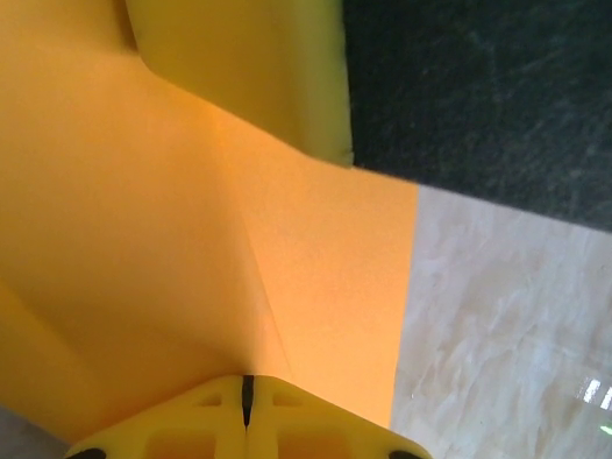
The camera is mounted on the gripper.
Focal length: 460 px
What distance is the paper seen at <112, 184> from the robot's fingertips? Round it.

5 cm

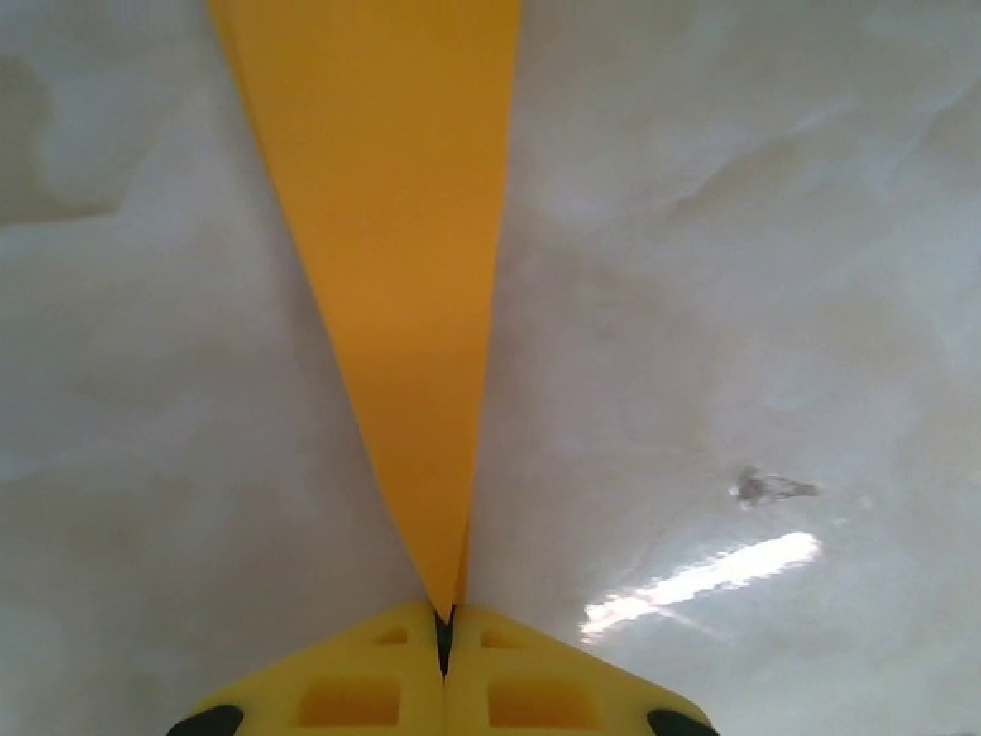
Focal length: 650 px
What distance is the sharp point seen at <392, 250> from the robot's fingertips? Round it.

6 cm

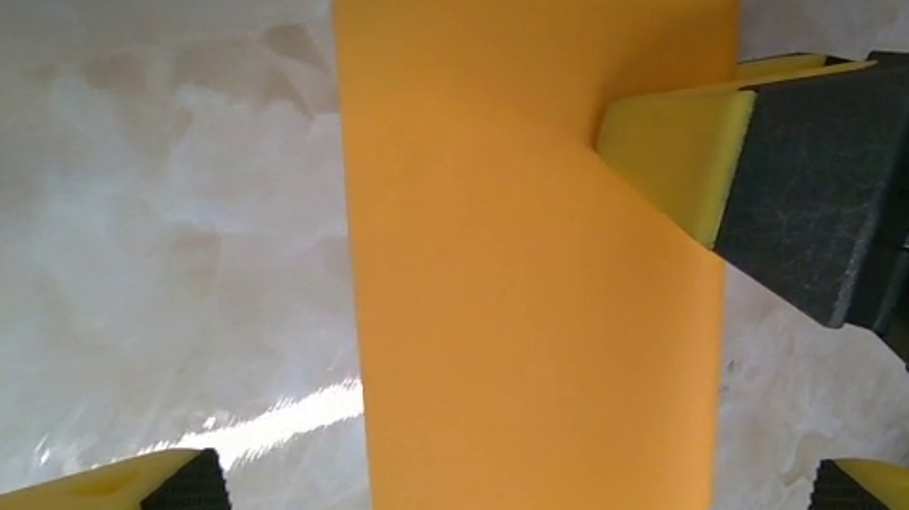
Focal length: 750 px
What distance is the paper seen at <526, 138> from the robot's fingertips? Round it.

11 cm

